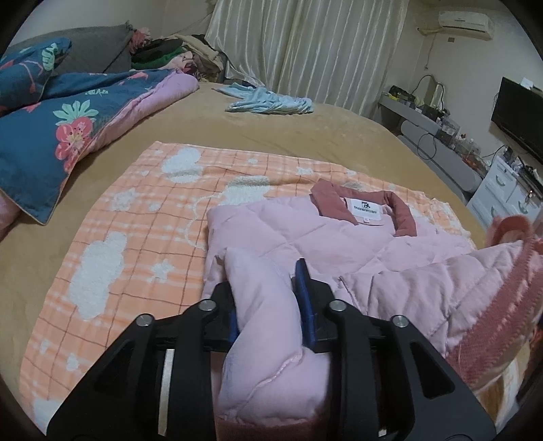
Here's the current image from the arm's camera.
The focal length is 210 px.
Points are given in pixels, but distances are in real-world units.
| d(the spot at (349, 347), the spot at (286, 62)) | 261.0 cm. |
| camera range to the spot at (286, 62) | 193.5 cm. |
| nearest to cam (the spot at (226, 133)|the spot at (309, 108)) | The spot at (226, 133). |
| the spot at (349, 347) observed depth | 5.4 cm. |
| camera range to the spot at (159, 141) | 47.8 cm. |
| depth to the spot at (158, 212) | 31.5 cm. |
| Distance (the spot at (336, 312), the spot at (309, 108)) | 114.6 cm. |
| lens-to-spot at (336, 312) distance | 7.2 cm. |
